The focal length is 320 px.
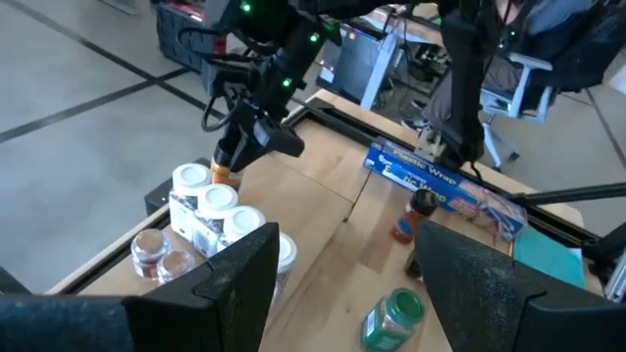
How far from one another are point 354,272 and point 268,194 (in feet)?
0.625

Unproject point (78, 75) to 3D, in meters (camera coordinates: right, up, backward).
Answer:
(-1.609, 0.692, -2.170)

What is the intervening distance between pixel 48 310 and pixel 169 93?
2.516 metres

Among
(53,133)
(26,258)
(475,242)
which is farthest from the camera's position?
(53,133)

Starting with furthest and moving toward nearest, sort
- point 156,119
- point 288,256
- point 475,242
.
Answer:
point 156,119, point 288,256, point 475,242

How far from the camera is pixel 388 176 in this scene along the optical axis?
72.2 cm

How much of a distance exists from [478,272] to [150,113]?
7.574 feet

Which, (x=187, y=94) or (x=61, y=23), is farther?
(x=61, y=23)

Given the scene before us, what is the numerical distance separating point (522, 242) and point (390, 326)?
1.416ft

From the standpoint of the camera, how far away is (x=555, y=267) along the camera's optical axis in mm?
611

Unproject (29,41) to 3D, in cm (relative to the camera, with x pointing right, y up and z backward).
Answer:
(-206.4, 98.1, -232.1)

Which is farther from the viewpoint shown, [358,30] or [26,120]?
[358,30]

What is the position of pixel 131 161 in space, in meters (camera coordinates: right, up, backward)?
(-0.979, 0.080, -1.715)

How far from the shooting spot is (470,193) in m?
0.654

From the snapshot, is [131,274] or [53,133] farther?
[53,133]

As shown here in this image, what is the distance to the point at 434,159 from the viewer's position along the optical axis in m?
0.760

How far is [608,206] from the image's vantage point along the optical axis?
92.98 inches

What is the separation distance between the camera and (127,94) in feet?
7.006

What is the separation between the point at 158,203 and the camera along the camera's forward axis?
2.923 feet

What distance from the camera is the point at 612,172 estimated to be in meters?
2.890

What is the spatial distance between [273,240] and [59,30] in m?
3.387

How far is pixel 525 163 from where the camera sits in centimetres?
265.3

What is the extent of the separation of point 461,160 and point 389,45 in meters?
1.721
